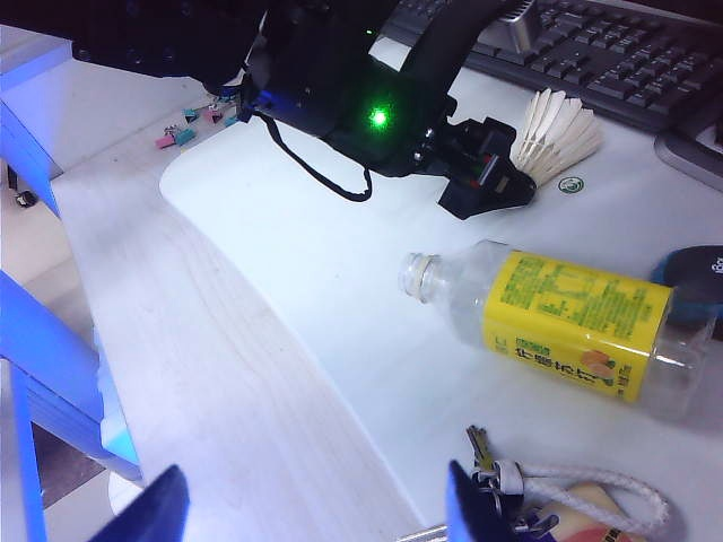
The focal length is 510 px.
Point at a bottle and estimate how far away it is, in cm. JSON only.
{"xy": [595, 328], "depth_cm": 25.8}
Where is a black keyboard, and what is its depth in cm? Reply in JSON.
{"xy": [644, 68], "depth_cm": 43.0}
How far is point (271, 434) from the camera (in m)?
0.393
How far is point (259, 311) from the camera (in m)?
0.478
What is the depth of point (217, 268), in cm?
52.8
